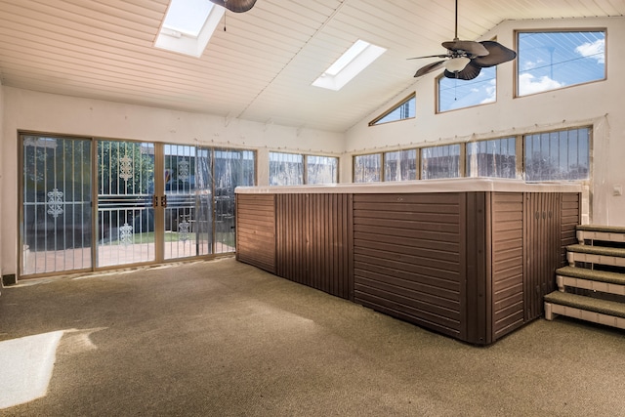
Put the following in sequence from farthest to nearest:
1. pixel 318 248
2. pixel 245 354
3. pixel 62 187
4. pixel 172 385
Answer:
pixel 62 187, pixel 318 248, pixel 245 354, pixel 172 385

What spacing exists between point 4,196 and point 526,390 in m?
5.55

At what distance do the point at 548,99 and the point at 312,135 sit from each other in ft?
13.4

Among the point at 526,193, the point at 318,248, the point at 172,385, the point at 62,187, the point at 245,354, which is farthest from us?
the point at 62,187

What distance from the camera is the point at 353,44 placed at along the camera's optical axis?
4742mm

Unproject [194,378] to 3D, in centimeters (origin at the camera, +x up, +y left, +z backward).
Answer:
(-98, 68, -196)

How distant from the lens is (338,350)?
2.29 meters

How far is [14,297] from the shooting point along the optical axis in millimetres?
3615

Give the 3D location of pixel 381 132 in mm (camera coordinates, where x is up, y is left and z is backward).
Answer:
(1525, -1378, -6805)

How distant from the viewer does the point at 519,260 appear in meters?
2.63

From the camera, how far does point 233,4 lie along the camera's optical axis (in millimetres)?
2568

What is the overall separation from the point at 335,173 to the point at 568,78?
4361 mm

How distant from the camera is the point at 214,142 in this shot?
19.2 ft

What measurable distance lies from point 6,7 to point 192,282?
3.23 m

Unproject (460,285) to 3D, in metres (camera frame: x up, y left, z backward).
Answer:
(-0.55, -1.05, -2.41)

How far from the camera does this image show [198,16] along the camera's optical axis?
4137 mm

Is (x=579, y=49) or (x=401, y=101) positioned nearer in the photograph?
(x=579, y=49)

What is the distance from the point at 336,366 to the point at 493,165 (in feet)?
14.7

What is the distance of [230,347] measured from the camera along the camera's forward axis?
236cm

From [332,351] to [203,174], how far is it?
4.28 m

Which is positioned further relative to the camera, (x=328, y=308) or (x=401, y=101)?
(x=401, y=101)

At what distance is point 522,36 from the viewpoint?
16.2ft
